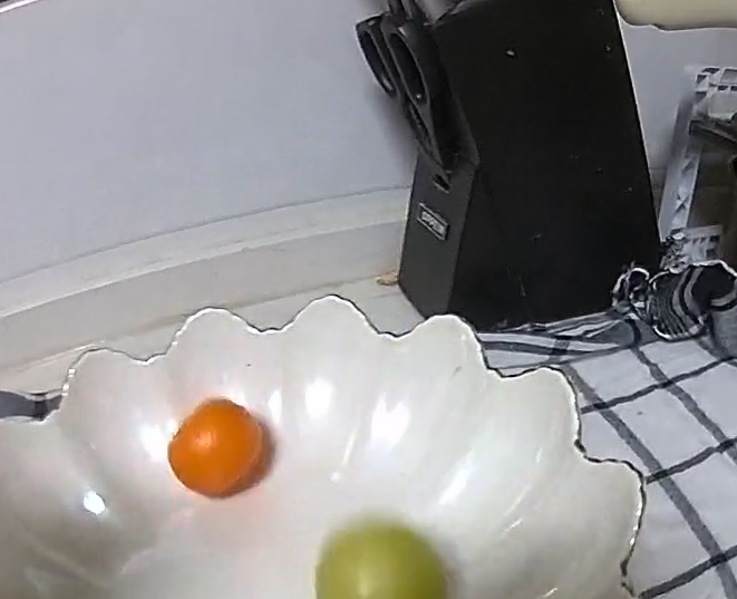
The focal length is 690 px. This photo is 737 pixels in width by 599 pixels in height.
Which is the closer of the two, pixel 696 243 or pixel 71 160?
pixel 71 160

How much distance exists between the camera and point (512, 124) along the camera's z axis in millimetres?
367

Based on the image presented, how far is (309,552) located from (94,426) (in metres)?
0.12

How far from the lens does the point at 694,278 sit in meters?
0.40

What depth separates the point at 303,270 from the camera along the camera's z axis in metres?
0.50

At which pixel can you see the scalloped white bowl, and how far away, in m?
(26, 509), 0.278 m

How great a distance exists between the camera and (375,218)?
49.8 centimetres

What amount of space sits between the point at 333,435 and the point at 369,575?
0.09 m

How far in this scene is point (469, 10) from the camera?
1.100 ft

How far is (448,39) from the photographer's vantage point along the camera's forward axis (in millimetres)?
337

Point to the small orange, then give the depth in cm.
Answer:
(217, 447), 30.1 cm

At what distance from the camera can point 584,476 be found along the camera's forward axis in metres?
0.24

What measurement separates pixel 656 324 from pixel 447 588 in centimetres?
24.6

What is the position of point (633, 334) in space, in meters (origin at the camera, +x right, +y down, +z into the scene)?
(0.162, 0.017, 0.404)

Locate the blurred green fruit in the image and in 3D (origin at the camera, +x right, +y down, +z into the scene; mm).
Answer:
(379, 587), at (3, 105, 238)

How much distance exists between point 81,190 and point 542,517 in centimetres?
36.3

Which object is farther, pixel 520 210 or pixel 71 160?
pixel 71 160

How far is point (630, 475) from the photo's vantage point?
218mm

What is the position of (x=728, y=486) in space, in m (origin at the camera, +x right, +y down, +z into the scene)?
(0.181, 0.088, 0.304)

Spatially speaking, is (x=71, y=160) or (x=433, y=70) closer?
(x=433, y=70)
